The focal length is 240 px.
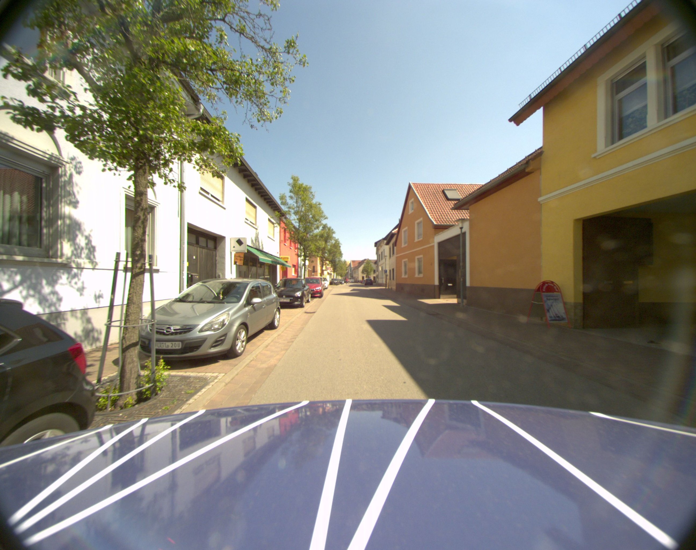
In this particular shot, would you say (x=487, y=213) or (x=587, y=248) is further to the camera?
(x=487, y=213)

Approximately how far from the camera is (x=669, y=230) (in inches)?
311

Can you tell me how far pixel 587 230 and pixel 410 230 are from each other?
15.9 m

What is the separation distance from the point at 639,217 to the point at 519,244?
10.8 feet

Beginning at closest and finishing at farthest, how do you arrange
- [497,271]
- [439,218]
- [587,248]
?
1. [587,248]
2. [497,271]
3. [439,218]

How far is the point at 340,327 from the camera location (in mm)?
8155

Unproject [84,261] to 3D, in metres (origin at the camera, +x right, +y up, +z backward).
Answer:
(-5.32, 0.32, -4.91)

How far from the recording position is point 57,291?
4417mm

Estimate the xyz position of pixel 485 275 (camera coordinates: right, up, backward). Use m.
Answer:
(6.35, 0.10, -11.44)

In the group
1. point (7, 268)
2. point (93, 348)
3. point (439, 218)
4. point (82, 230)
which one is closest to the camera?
point (93, 348)

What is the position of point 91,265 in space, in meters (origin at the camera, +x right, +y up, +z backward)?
(-5.33, 0.25, -5.05)

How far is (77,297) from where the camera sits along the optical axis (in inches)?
188

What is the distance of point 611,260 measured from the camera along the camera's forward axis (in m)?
7.30

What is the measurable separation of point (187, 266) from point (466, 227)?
43.0ft

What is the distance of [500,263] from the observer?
1042cm

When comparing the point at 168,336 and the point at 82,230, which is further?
the point at 82,230

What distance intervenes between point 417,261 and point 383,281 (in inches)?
964

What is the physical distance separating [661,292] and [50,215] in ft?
52.0

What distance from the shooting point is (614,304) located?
7320mm

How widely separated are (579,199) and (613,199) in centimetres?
89

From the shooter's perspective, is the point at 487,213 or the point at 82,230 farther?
the point at 487,213

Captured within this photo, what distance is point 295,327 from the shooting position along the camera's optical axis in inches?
329

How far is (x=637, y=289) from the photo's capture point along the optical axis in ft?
24.2
